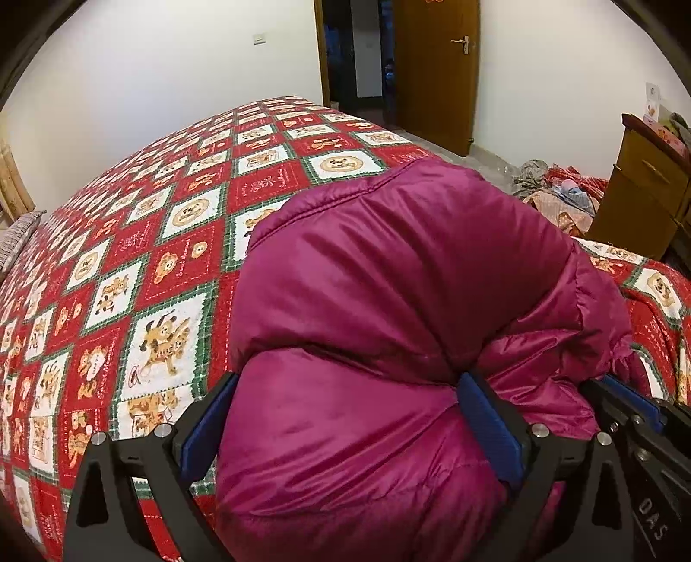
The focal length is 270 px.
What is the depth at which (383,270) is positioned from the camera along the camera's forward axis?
0.085 meters

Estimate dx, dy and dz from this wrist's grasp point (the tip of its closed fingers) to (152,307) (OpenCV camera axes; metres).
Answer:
(-0.166, -0.026, 0.050)

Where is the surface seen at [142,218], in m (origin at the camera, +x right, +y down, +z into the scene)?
(-0.297, -0.113, 0.285)

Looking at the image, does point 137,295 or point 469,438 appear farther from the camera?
point 137,295

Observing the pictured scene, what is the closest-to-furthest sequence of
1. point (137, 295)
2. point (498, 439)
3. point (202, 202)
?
point (498, 439) < point (137, 295) < point (202, 202)

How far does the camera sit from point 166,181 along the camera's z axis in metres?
0.366

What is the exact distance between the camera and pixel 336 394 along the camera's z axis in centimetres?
8.1

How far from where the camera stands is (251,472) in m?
0.064

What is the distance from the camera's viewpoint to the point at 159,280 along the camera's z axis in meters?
0.202

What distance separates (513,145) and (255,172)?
6.087 ft

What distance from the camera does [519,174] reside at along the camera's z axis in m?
1.310

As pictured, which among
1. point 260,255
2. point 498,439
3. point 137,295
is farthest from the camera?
point 137,295

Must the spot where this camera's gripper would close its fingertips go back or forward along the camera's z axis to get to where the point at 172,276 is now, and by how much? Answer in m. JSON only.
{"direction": "forward", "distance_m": 0.072}

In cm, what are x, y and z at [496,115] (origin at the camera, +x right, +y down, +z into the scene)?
(105.1, -129.4, 134.6)

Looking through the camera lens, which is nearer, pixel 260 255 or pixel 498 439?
pixel 498 439

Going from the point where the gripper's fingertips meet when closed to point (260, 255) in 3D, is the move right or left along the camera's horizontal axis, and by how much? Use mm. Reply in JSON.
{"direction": "left", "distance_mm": 35}

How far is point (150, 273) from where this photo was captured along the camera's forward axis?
21.0cm

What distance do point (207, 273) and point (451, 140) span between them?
225.1 cm

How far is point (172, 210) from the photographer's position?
0.283 meters

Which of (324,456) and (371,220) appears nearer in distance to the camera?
(324,456)

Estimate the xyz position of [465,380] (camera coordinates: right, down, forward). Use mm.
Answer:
(46, 33, 94)

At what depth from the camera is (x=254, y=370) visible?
89 millimetres

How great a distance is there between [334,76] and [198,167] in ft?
11.943

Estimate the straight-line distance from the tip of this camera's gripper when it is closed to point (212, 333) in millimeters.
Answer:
97

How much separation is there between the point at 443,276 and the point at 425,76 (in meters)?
2.489

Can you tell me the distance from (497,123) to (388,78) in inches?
103.60

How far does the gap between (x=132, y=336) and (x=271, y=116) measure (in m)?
0.625
